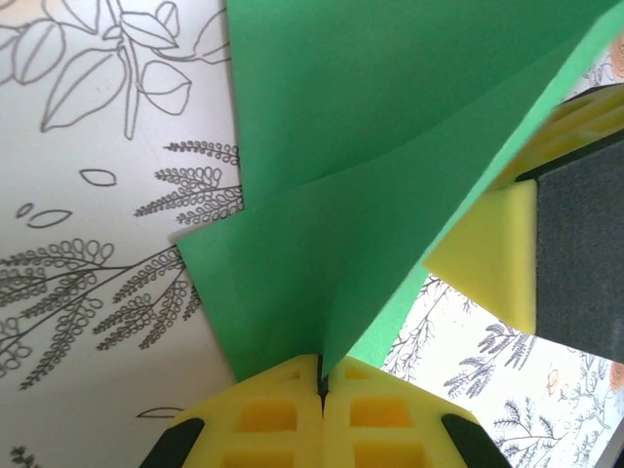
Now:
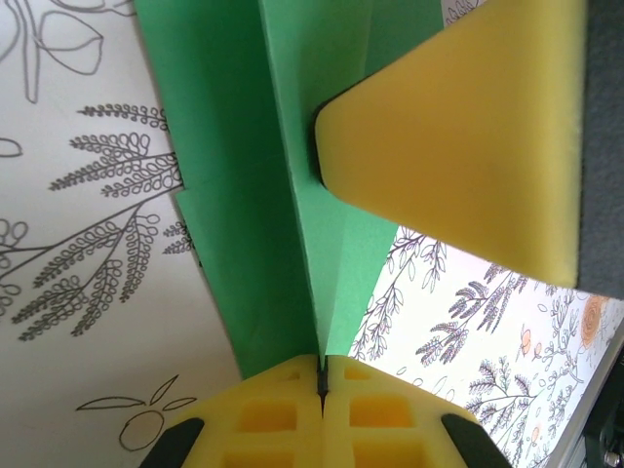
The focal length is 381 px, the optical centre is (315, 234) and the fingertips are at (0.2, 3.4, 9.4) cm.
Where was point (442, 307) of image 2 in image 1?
[471, 341]
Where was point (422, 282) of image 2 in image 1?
[454, 315]
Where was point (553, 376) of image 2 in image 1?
[578, 419]
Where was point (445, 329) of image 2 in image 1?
[473, 363]
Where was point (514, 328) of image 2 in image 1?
[540, 367]
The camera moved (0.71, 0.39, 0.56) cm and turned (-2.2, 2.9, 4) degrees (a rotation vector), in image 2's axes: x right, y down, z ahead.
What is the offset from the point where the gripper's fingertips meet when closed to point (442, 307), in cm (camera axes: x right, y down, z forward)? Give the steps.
Match in image 1: (471, 341)
Lens distortion: small, but the parallax is too slight for a reliable depth
Depth ≈ 14.1 cm
Right of the camera = (x - centre x) * depth / focal length = (442 - 315) * 14.1 / 381 = 4.7 cm
Down from the camera = (y - centre y) * depth / focal length = (307 - 234) * 14.1 / 381 = 2.7 cm
Offset = (right, down, depth) - fingertips = (4.7, 2.7, 14.1) - (0.2, 3.4, 9.4) = (4.5, -0.7, 4.7) cm
Between the fingers? no
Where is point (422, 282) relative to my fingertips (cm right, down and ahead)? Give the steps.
Match in image 1: (454, 315)
Lens distortion: small, but the parallax is too slight for a reliable depth
Depth ≈ 13.2 cm
Right of the camera = (x - centre x) * depth / focal length = (422 - 315) * 13.2 / 381 = 3.7 cm
Down from the camera = (y - centre y) * depth / focal length = (282 - 234) * 13.2 / 381 = 1.7 cm
Offset = (right, down, depth) - fingertips = (3.7, 1.7, 13.2) - (0.2, 3.4, 9.4) = (3.5, -1.7, 3.8) cm
Between the fingers? no
